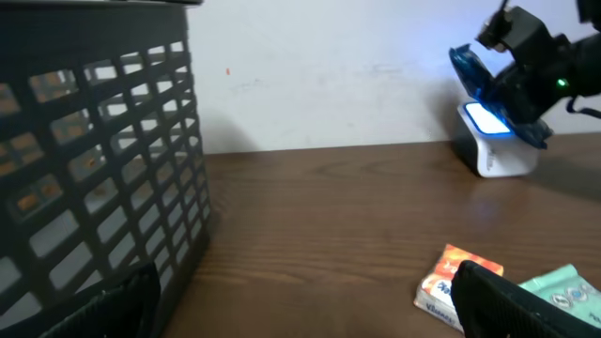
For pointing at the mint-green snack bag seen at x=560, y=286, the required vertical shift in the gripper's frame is down.
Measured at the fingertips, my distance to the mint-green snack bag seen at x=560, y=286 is 30 cm.
